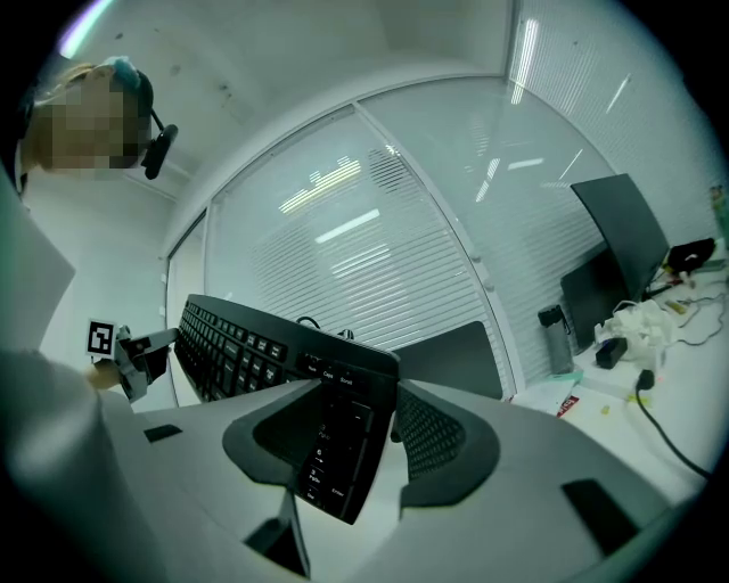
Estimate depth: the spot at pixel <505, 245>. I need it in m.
The camera is 0.422 m from the spot at pixel <505, 245>.
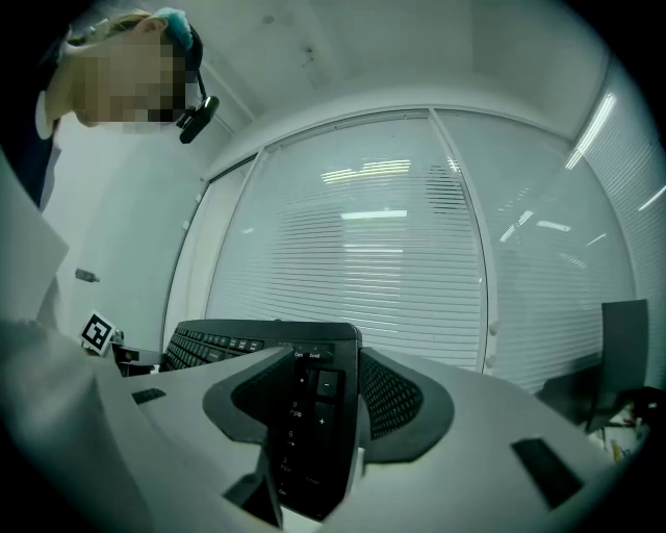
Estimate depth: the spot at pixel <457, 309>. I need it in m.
The camera is 0.366 m from the spot at pixel <457, 309>.
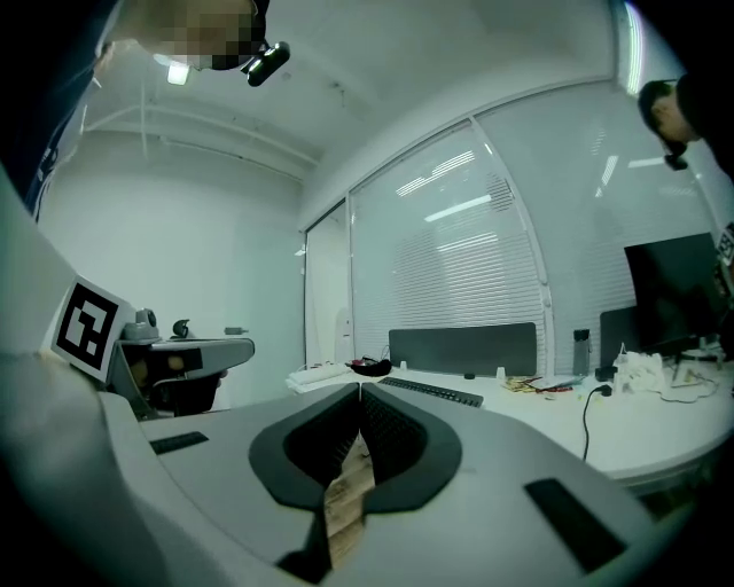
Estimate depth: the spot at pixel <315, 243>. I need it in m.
The camera is 2.044 m from the spot at pixel <315, 243>.
